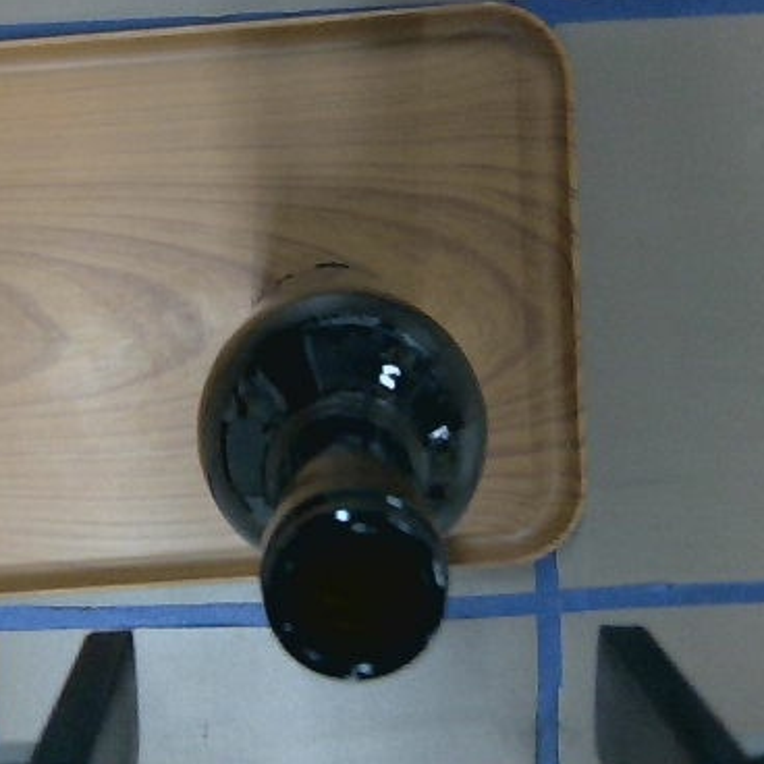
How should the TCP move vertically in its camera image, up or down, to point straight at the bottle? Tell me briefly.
Up.
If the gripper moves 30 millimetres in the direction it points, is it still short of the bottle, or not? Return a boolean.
true
